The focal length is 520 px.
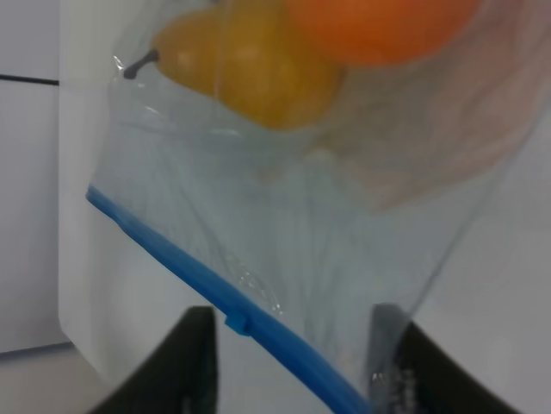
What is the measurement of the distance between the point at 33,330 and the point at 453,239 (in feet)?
2.08

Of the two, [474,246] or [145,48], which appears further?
[145,48]

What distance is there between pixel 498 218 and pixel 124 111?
371 mm

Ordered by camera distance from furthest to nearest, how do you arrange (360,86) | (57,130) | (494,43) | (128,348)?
1. (57,130)
2. (128,348)
3. (360,86)
4. (494,43)

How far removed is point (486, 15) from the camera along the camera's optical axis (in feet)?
0.67

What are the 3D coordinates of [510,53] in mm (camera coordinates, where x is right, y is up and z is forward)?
(92, 60, 202)

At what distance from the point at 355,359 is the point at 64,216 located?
470 mm

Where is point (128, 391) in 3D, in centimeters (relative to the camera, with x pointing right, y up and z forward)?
(-2.3, -2.9, 8.3)

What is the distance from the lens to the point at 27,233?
0.66m

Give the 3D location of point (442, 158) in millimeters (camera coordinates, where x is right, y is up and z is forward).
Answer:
(75, 23, 233)

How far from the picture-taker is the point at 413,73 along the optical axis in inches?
9.11

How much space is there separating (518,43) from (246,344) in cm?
24.0

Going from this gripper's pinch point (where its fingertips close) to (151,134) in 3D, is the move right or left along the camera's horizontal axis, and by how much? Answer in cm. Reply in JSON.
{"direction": "left", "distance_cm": 10.8}

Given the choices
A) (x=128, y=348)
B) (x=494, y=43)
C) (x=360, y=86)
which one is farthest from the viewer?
(x=128, y=348)

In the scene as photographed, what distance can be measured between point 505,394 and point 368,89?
0.480 feet

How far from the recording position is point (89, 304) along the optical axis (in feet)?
1.87

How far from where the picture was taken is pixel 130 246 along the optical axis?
1.594ft

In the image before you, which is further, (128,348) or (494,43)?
(128,348)

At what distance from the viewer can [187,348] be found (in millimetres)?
95

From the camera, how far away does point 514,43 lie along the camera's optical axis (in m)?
0.20

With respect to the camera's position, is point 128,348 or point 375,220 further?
point 128,348

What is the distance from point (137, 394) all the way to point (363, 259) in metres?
0.20

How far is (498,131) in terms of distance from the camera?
211 mm

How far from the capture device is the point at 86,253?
1.884ft

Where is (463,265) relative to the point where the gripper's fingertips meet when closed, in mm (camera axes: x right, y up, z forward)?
(77, 7, 105)

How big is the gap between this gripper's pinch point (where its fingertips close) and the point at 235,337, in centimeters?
24.5

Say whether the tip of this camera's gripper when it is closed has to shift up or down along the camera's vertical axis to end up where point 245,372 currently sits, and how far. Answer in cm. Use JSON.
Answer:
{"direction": "down", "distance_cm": 7.7}
